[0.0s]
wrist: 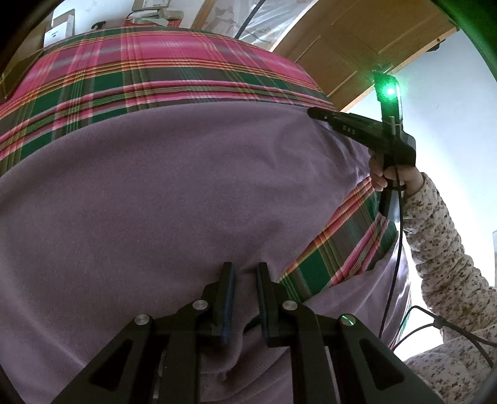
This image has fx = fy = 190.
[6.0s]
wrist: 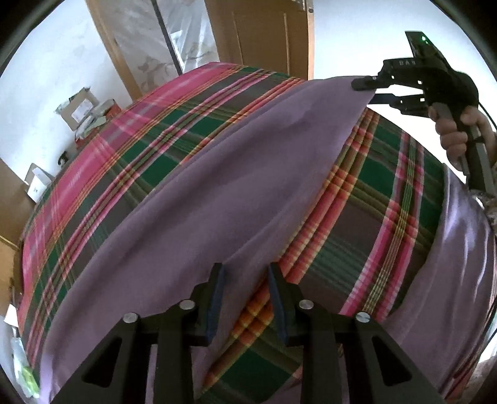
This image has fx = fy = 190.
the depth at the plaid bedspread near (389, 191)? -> 13.9cm
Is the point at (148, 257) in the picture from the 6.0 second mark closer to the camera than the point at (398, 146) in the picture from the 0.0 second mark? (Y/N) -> Y
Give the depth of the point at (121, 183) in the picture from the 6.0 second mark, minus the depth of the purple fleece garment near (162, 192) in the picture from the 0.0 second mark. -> 7.5cm
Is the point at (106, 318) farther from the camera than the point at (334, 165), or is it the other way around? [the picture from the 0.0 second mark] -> the point at (334, 165)
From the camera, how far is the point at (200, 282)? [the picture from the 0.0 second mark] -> 11.2cm
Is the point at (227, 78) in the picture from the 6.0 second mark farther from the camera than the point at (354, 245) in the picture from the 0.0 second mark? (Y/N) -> Y
